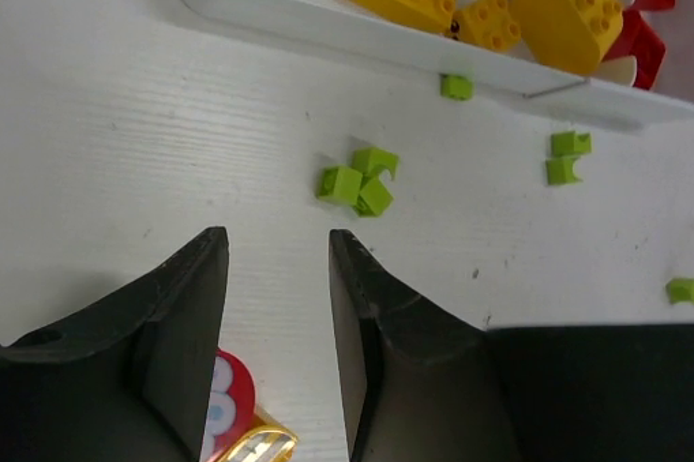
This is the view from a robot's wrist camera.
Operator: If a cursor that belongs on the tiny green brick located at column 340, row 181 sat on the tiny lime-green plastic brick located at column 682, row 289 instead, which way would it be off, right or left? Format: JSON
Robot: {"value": "right"}
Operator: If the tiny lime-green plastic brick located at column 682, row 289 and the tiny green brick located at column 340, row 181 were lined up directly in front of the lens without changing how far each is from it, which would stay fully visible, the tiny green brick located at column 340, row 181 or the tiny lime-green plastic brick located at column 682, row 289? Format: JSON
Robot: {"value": "the tiny green brick"}
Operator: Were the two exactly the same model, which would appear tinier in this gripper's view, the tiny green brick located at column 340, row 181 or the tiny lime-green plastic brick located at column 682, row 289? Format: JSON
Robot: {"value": "the tiny lime-green plastic brick"}
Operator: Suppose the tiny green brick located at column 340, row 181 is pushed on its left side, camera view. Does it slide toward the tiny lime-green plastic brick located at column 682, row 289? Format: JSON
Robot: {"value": "yes"}
